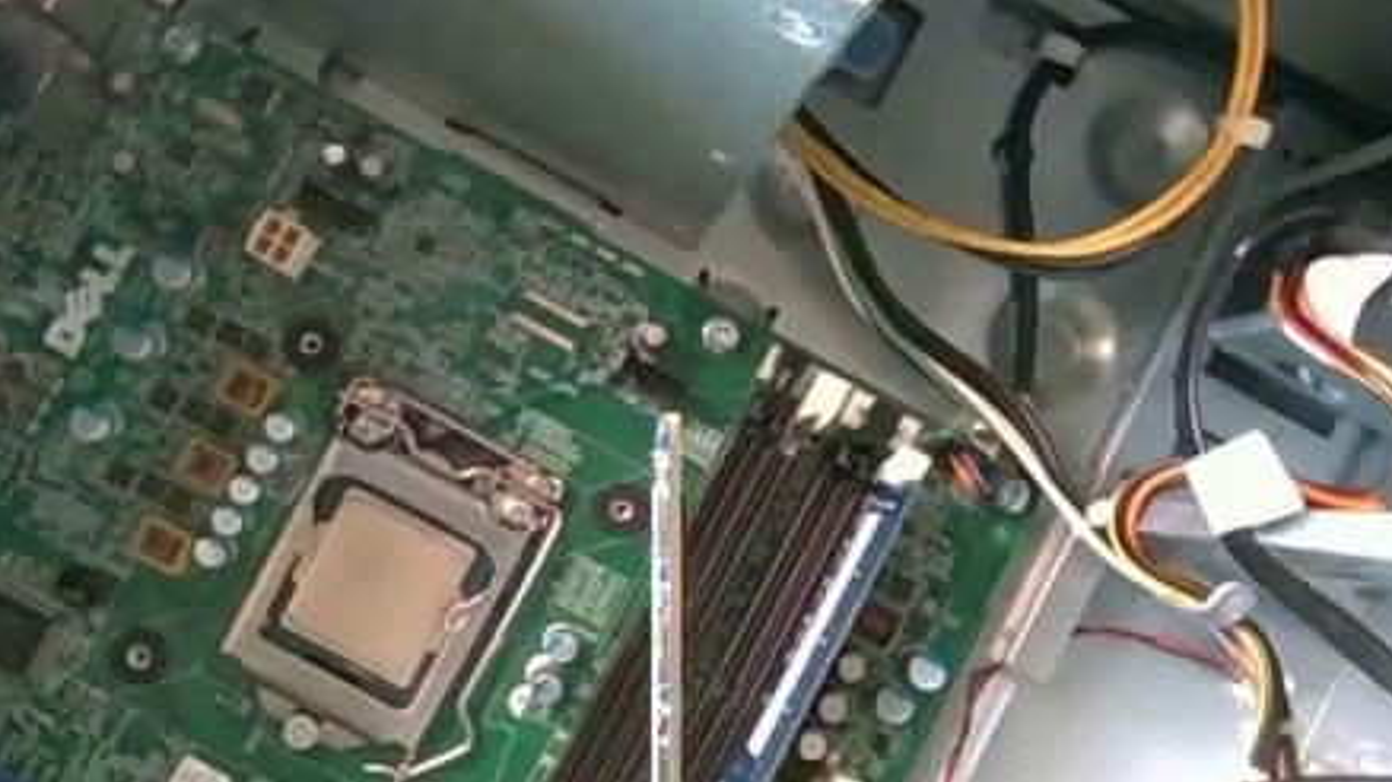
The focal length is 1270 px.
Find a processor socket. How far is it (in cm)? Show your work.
Pixel: (411, 548)
Opposite edges: (331, 719), (472, 438)
Apparent span = sqrt((472 - 331)^2 + (719 - 438)^2) = 314 px
Real span ≈ 6.5 cm
Distance from the camera = focal length * real span / apparent span = 1270 * 6.5 / 314 = 26.3 cm
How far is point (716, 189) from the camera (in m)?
0.228
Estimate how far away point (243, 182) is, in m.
0.271
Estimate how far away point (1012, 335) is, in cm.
28.9
